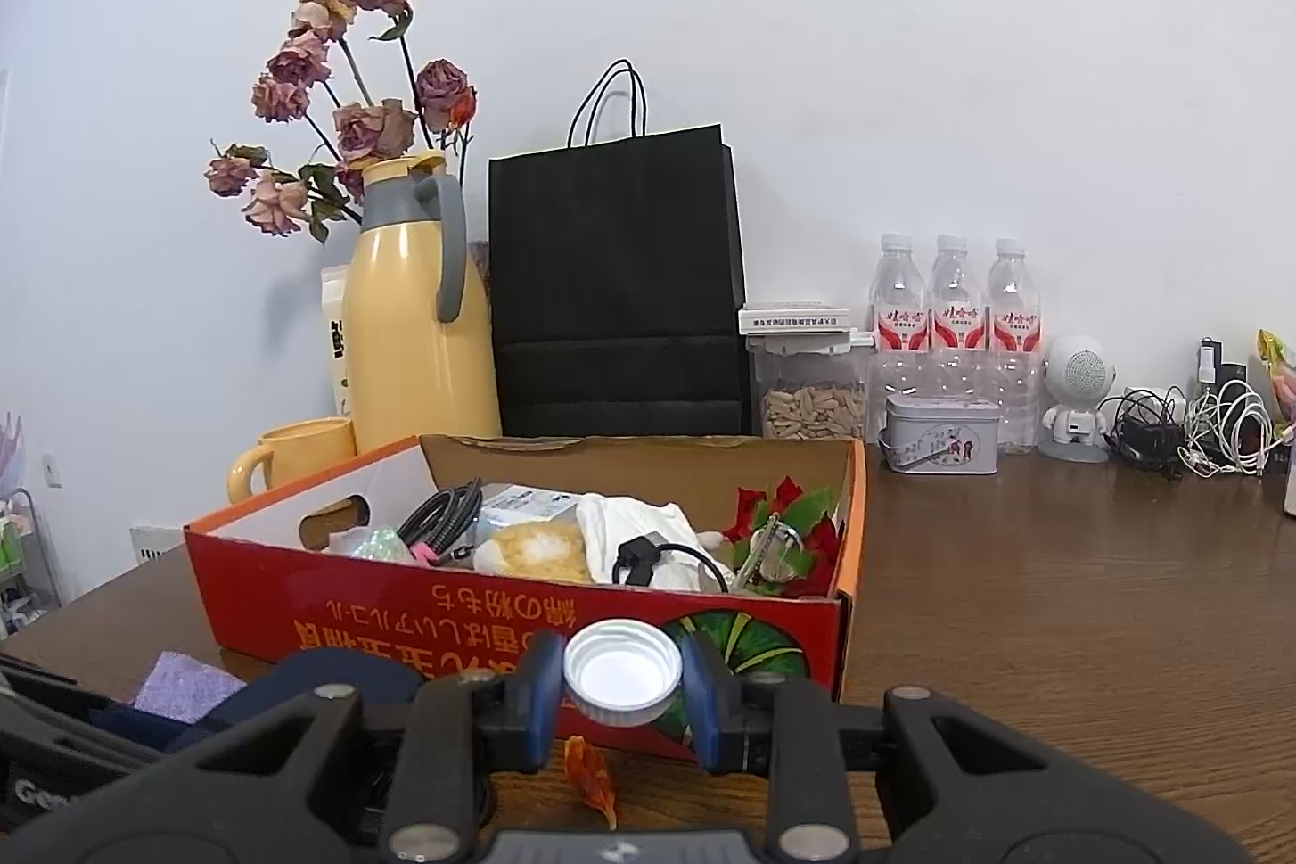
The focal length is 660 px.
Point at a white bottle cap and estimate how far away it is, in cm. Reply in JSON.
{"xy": [622, 667], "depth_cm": 12.3}
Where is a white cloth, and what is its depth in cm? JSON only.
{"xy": [608, 522], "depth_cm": 29.2}
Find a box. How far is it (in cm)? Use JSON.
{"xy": [275, 598], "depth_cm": 28.0}
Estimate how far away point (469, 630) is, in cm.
24.0
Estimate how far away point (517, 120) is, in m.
0.703
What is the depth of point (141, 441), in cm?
103.3
